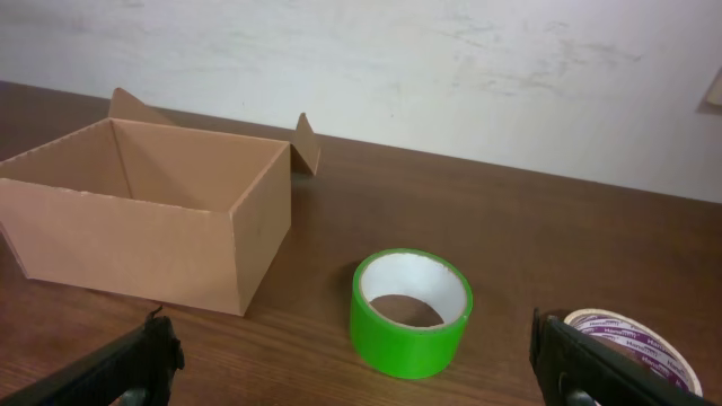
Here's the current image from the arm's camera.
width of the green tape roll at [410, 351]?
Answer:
It's about 3.2 inches across.
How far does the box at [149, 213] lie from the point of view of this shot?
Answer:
9.9 inches or so.
